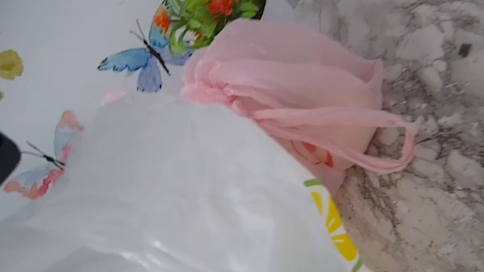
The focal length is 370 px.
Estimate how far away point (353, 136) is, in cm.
36.6
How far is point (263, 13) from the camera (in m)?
0.411
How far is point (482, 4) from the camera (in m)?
0.363
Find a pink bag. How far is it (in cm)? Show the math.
Pixel: (273, 70)
Endpoints: (216, 38), (409, 161)
Size in pixels = √((409 − 216)² + (161 − 38)²) = 229 px
Actual size ≈ 21.4 cm
Depth = focal length × actual size / size in pixels = 370 × 21.4 / 229 = 34.6 cm
